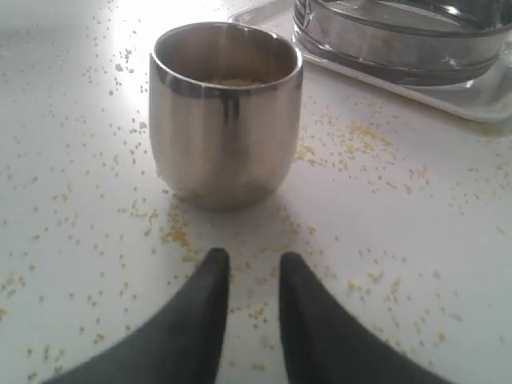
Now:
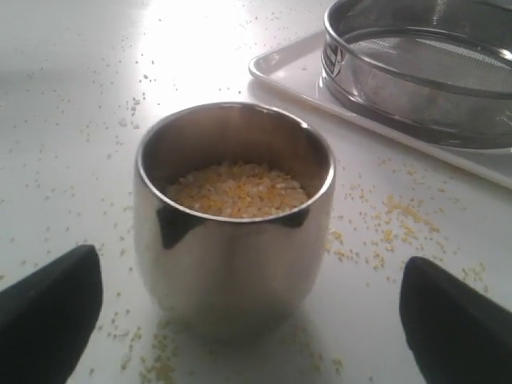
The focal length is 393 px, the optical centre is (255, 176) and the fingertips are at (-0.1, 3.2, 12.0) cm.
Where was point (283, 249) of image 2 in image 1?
[267, 119]
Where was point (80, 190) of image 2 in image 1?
[90, 118]
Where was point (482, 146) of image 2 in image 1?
[432, 83]
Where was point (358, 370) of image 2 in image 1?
[326, 232]
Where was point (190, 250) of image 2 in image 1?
[197, 118]
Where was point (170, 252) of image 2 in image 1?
[182, 121]
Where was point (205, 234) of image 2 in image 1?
[208, 101]
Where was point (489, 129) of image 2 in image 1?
[435, 66]
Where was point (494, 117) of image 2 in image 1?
[439, 56]
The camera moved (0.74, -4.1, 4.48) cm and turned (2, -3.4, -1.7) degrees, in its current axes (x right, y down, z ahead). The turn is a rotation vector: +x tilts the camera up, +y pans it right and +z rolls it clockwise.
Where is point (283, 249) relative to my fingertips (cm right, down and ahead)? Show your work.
Same point in image 1: (267, 119)
Lens distortion: small
Corrected for the turn = (267, 119) rotated by (-2, 3.4, 1.7) degrees = (292, 133)
Parallax in y = 133 − 249 = -116 px
Pixels from centre = 133 − 176 = -43 px
Depth = (focal length × move down − pixels from centre × move ahead) ÷ parallax = (393 × (-4.1) − (-43) × 4.48) ÷ (-116) = (-1611.3 − (-192.64)) ÷ (-116) = -1418.66 ÷ (-116) = 12.2 cm
Right of the camera = (x − centre x) × depth ÷ focal length = (283 − 255) × 12.2 ÷ 393 = 0.9 cm
Down from the camera = (y − centre y) × depth ÷ focal length = (249 − 176) × 12.2 ÷ 393 = 2.3 cm
Offset = (right, down, depth) − fingertips = (0.9, 2.3, 12.2) − (-0.1, 3.2, 12.0) = (1.0, -0.9, 0.2) cm
If I closed now, would that point be between the fingertips? yes
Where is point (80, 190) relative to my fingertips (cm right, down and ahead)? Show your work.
Same point in image 1: (90, 118)
Lens distortion: small
Corrected for the turn = (90, 118) rotated by (-2, 3.4, 1.7) degrees = (119, 129)
Parallax in y = 129 − 190 = -61 px
Pixels from centre = 129 − 176 = -47 px
Depth = (focal length × move down − pixels from centre × move ahead) ÷ parallax = (393 × (-4.1) − (-47) × 4.48) ÷ (-61) = (-1611.3 − (-210.56)) ÷ (-61) = -1400.74 ÷ (-61) = 23.0 cm
Right of the camera = (x − centre x) × depth ÷ focal length = (80 − 255) × 23.0 ÷ 393 = -10.2 cm
Down from the camera = (y − centre y) × depth ÷ focal length = (190 − 176) × 23.0 ÷ 393 = 0.8 cm
Offset = (right, down, depth) − fingertips = (-10.2, 0.8, 23.0) − (-0.1, 3.2, 12.0) = (-10.1, -2.4, 11.0) cm
If I closed now, would that point be between the fingertips? no
